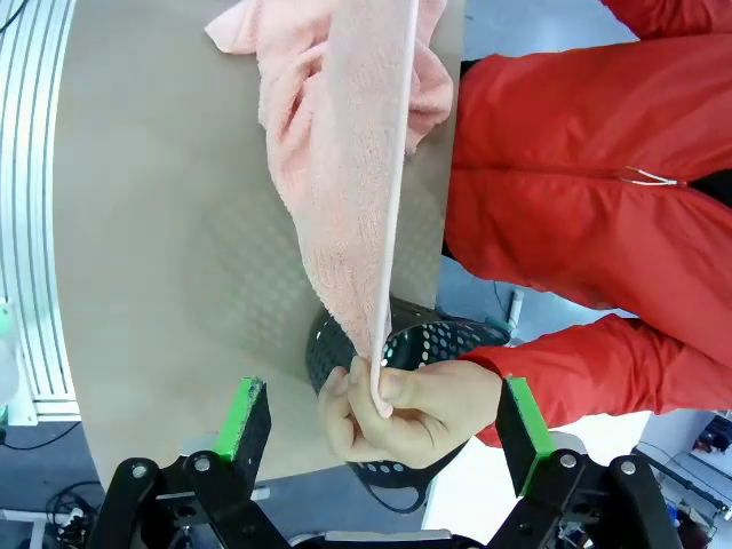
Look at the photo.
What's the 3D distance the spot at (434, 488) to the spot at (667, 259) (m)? Approx. 0.748 meters
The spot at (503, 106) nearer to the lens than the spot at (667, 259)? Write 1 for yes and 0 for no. 0
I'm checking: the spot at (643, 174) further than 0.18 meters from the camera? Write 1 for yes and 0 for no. 1
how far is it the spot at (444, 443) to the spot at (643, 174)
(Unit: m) Approx. 0.372 meters
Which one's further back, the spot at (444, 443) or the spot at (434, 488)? The spot at (434, 488)
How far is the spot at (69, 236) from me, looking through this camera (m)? Approx. 0.436 meters
